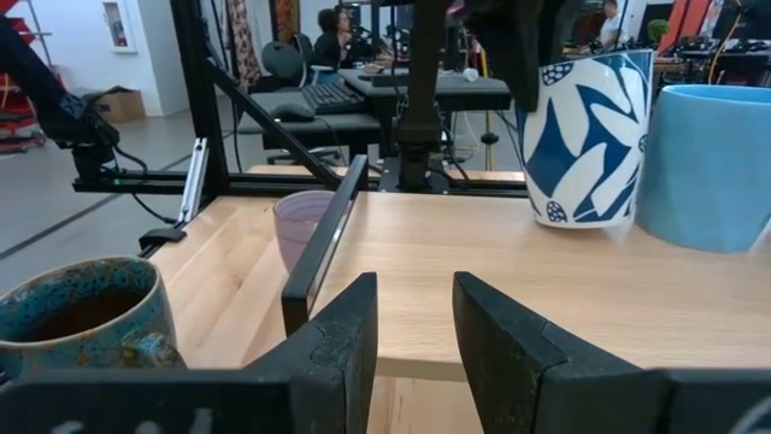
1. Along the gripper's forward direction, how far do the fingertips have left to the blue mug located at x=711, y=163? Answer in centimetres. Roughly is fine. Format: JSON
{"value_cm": 14}
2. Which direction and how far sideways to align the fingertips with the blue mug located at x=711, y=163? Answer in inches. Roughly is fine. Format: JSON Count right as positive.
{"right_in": 8}
